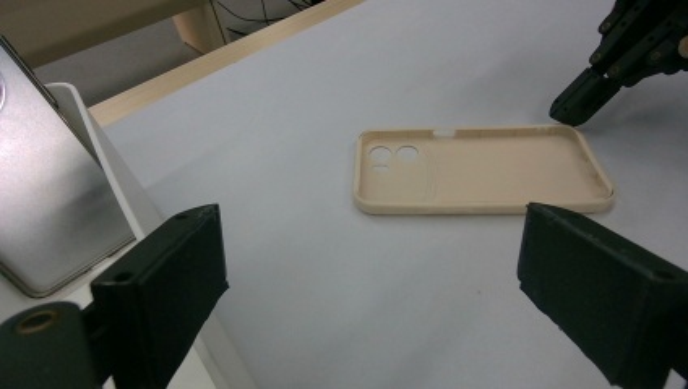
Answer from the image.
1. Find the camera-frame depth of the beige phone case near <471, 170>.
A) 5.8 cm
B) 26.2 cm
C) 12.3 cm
B
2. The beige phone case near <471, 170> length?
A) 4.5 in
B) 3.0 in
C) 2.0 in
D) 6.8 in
D
